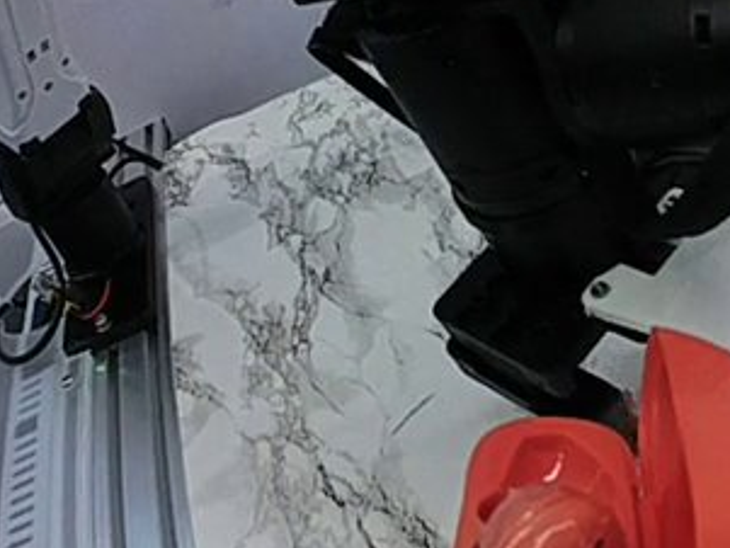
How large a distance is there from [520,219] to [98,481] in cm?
30.6

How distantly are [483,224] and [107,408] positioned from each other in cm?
31.6

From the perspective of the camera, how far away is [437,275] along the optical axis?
1.534 feet

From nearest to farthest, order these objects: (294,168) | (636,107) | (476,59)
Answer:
(636,107) → (476,59) → (294,168)

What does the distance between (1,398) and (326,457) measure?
0.883 ft

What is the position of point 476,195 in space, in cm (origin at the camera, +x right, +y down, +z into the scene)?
(3.3, -2.3, 24.3)

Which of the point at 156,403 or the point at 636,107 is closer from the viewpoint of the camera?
the point at 636,107

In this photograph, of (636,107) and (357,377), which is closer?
(636,107)

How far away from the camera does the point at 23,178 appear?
500 mm

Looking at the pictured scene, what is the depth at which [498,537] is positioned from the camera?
7.2 cm

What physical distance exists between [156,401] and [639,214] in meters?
0.32

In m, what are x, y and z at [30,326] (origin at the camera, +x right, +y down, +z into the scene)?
(-0.249, 0.042, 0.590)

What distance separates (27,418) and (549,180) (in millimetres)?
404

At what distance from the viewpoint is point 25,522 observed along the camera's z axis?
43.6 cm

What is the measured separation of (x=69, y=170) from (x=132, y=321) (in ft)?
0.34

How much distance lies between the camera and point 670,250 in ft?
0.79

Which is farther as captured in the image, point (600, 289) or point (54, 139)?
point (54, 139)

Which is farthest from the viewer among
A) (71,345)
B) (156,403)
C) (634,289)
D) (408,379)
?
(71,345)

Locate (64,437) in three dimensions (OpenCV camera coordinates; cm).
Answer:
(-18.2, 9.9, 47.8)

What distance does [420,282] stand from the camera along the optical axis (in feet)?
1.53

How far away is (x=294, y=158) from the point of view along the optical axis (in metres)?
0.63

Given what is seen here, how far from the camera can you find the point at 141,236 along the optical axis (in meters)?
0.60

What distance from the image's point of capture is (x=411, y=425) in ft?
1.28
